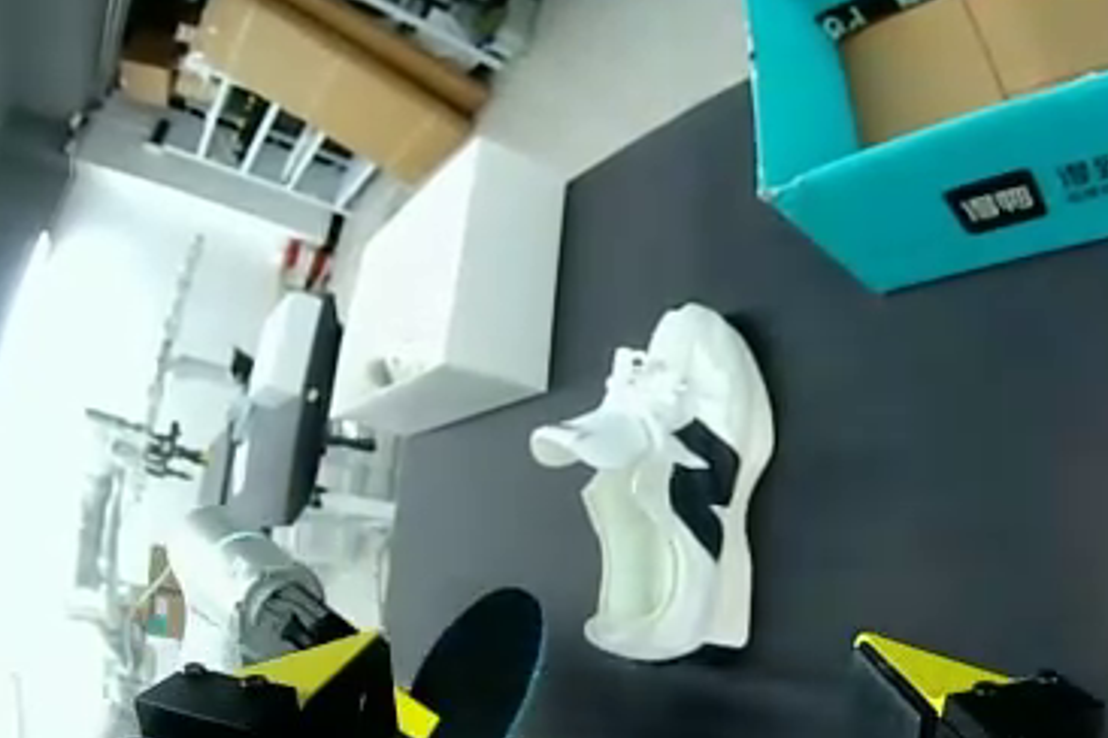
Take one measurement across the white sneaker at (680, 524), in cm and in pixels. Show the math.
True span ≈ 24.2 cm
Opposite edges: (628, 351), (717, 647)
Span in the image = √((717 − 628)² + (647 − 351)²) = 309 px
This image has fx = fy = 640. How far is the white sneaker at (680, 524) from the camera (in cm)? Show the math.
Depth = focal length × true span / span in the image = 640 × 24.2 / 309 = 50.1 cm
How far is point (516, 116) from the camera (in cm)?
289.1
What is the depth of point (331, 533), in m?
3.465
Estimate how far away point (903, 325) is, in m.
0.437
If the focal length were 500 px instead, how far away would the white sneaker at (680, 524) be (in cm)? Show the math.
Depth = focal length × true span / span in the image = 500 × 24.2 / 309 = 39.2 cm
